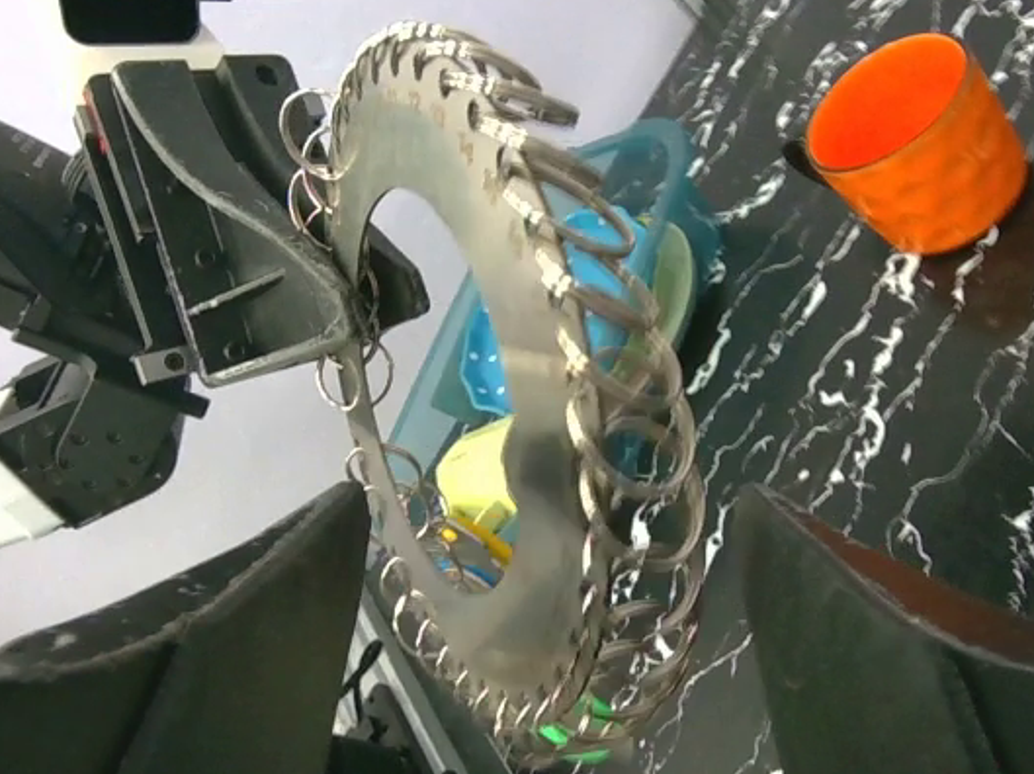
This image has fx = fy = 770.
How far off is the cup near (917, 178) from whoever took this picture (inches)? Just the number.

15.0

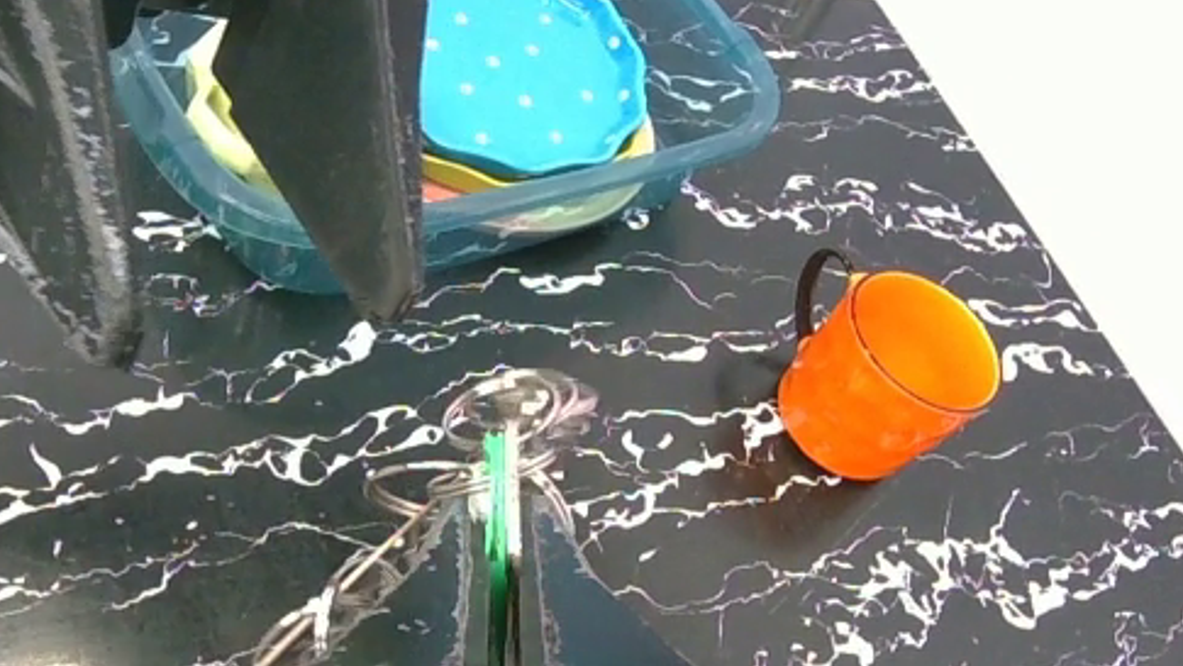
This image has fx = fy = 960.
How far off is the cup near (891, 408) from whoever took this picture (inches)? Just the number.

18.6

